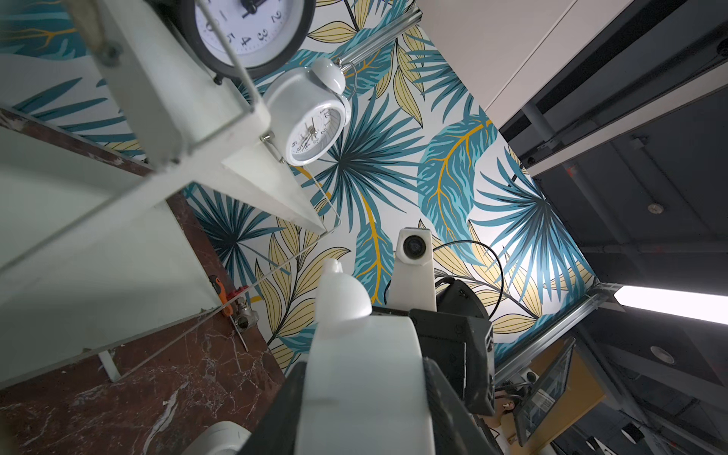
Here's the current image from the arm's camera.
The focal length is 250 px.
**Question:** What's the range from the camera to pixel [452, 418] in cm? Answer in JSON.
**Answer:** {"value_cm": 6.6}

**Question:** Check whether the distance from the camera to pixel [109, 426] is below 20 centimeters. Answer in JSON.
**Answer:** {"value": false}

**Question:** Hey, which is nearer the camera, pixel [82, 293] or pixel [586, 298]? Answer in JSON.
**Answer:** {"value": "pixel [82, 293]"}

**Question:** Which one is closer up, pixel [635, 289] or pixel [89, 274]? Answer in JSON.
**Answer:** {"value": "pixel [89, 274]"}

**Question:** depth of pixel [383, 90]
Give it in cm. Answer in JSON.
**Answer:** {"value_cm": 84.6}

